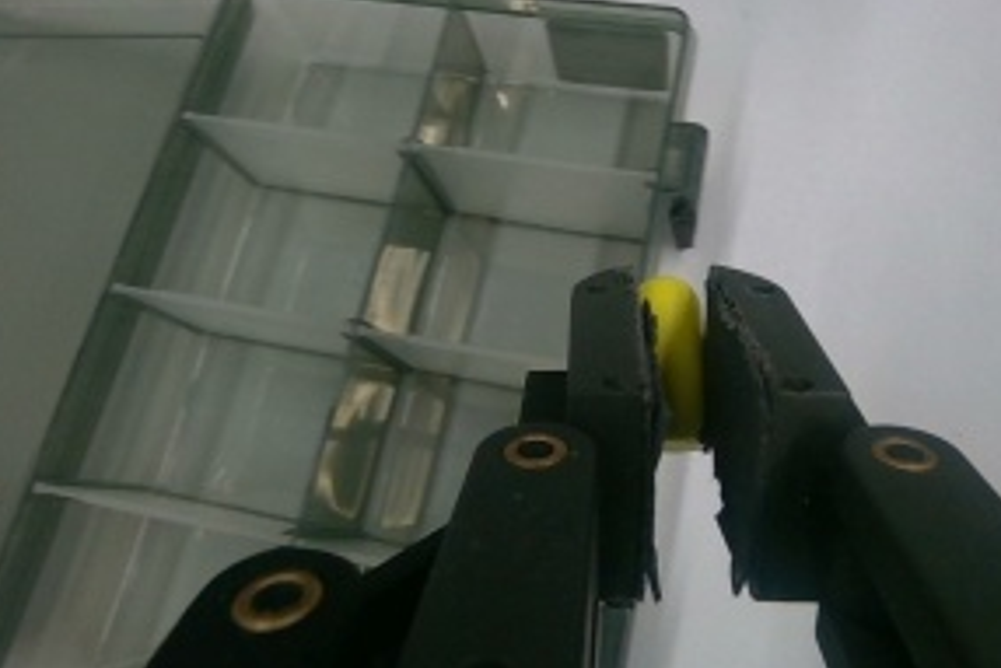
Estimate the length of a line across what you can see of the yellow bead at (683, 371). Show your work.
True size ≈ 2.1 cm
Edges: (667, 273), (696, 445)
Size in the image = √((696 − 667)² + (445 − 273)²) = 174 px
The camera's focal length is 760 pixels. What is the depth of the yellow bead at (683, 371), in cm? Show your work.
Depth = focal length × true size / size in the image = 760 × 2.1 / 174 = 9.2 cm
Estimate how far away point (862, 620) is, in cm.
6.5
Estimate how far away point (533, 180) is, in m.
0.20
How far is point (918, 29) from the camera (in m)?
0.24
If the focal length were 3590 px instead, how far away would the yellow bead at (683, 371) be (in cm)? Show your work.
Depth = focal length × true size / size in the image = 3590 × 2.1 / 174 = 43.3 cm
